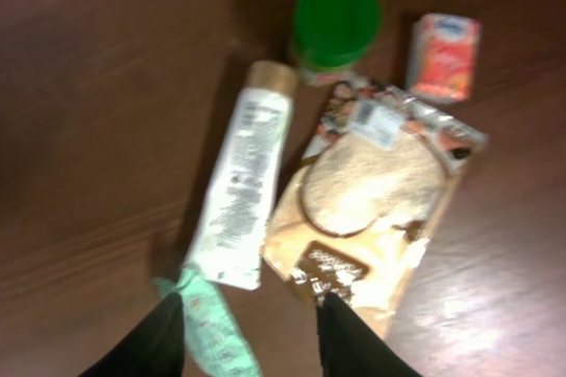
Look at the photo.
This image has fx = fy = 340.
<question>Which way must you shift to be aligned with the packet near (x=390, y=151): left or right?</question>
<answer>right</answer>
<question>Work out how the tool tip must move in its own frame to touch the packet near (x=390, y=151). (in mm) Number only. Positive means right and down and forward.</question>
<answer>[139, 34, 245]</answer>
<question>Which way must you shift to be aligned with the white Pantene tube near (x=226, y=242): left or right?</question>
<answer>left</answer>
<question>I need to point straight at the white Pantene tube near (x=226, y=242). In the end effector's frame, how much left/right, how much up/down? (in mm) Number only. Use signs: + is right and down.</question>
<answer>[-20, 110]</answer>
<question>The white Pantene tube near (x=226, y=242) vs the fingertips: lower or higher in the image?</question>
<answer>higher</answer>
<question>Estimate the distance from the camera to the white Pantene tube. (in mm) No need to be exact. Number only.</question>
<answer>322</answer>
